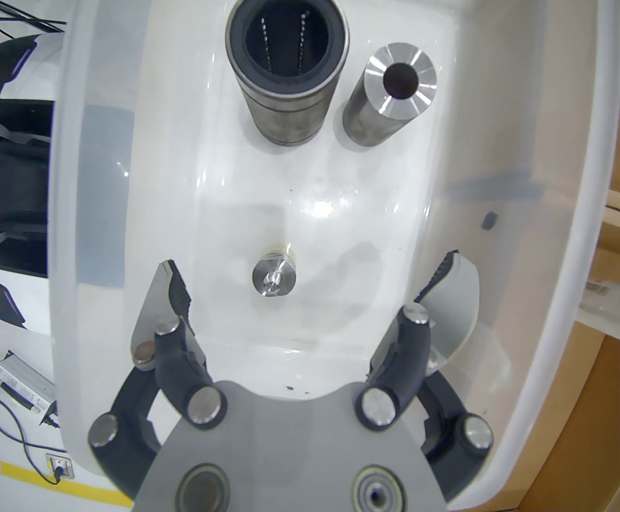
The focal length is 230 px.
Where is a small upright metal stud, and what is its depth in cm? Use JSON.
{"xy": [274, 278], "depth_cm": 12.7}
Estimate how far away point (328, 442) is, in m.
0.051
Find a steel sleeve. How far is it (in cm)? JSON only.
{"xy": [393, 96], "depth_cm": 12.0}
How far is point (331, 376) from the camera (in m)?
0.193
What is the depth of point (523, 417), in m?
0.090
